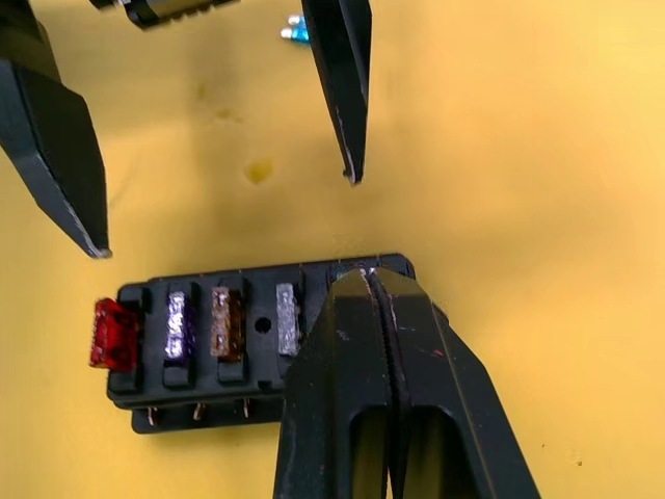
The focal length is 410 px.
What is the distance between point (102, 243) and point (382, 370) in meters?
0.089

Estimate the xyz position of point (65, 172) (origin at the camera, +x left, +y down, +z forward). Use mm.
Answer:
(69, -20, 105)

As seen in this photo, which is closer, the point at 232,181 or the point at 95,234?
the point at 95,234

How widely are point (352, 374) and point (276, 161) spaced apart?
123 millimetres

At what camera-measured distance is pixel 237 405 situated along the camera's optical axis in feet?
0.407

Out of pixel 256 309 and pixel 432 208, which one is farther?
pixel 432 208

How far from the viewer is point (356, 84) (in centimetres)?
10.9

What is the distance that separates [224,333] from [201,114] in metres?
0.112

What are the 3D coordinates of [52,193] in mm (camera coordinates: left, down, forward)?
(70, -14, 101)

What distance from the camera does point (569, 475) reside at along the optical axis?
116mm

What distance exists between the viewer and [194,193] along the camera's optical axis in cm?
16.4

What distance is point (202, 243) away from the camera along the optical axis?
0.155 meters

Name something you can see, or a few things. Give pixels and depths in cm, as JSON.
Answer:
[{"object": "teal fuse", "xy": [296, 30], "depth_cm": 19.2}]

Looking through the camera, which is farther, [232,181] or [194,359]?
[232,181]

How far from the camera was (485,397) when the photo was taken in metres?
0.062

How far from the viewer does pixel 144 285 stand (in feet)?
0.404

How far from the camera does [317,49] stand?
110 mm
